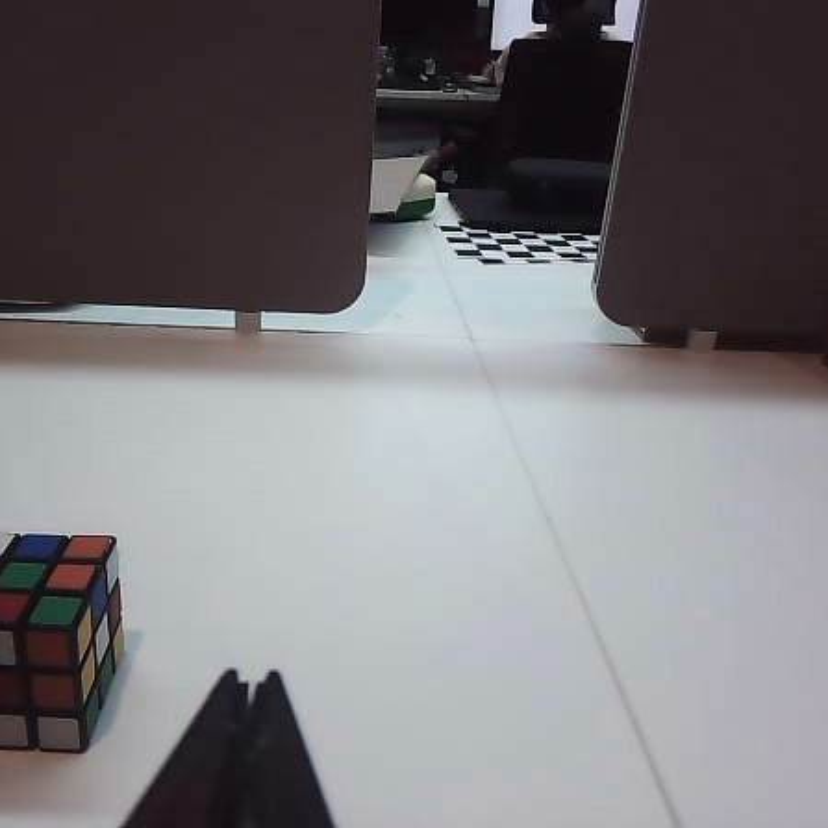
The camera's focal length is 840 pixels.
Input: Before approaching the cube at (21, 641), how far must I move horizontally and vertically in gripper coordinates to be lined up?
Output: Left: 10.3 cm, down: 15.0 cm.
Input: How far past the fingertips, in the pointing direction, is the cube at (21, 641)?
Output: About 14.0 cm.
